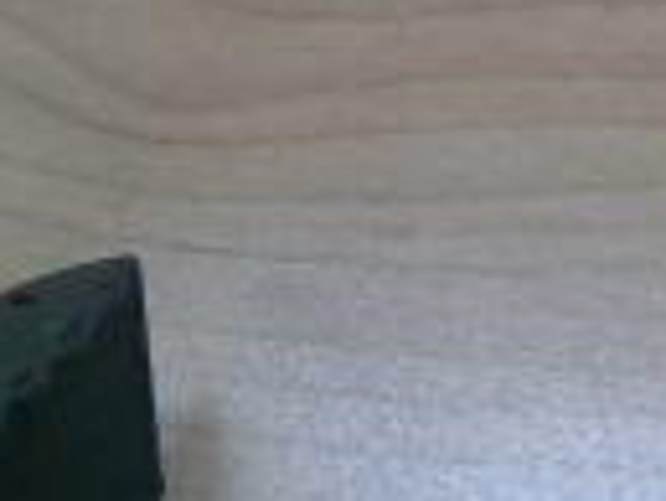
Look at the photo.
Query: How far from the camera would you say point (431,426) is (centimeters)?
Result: Looks like 10.8 centimeters.
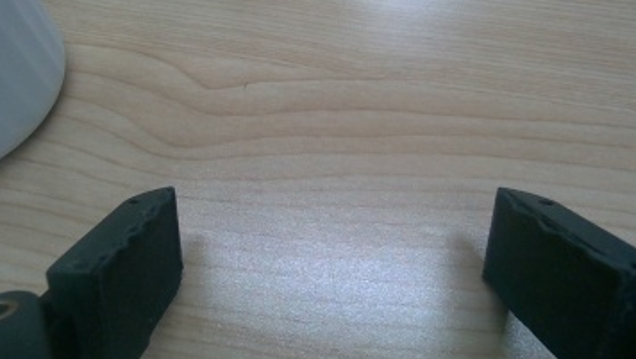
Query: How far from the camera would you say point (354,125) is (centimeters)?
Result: Looks like 12.7 centimeters.
